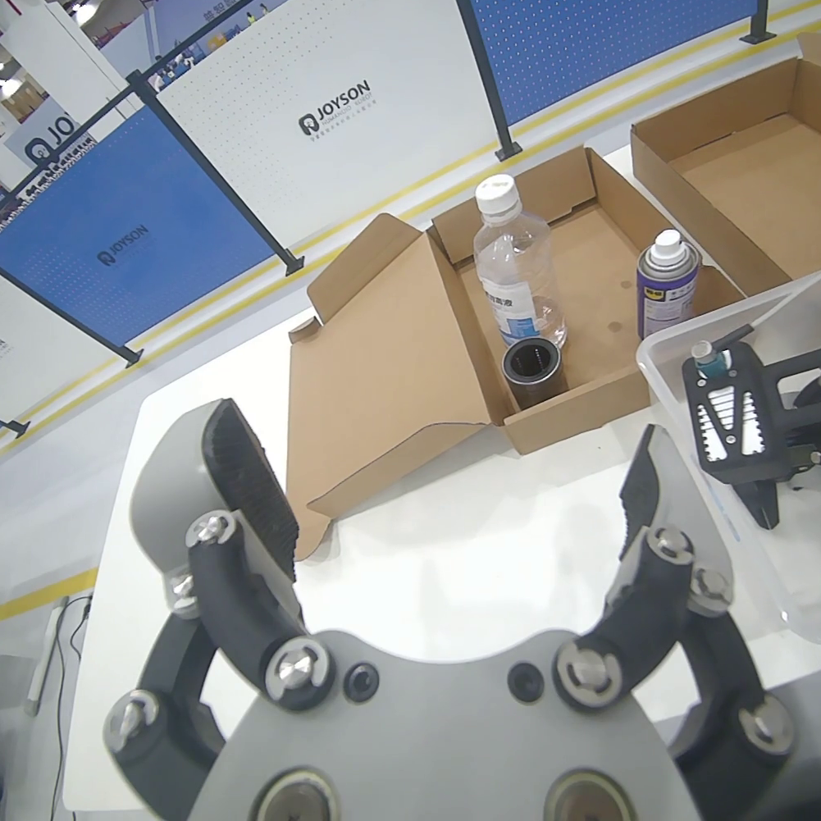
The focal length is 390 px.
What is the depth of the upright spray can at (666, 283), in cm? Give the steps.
Physical size: about 4.4 cm
Edge pixels: (636, 284), (696, 283)
Size in pixels = sqrt((696 - 636)^2 + (284 - 283)^2) = 60 px
Depth = focal length * physical size / size in pixels = 390 * 4.4 / 60 = 28.6 cm
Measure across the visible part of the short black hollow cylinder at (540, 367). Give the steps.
Physical size: about 4.9 cm
Edge pixels: (506, 382), (562, 358)
Size in pixels = sqrt((562 - 506)^2 + (382 - 358)^2) = 61 px
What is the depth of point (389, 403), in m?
0.407
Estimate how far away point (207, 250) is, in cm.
240.8
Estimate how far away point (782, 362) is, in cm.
20.3
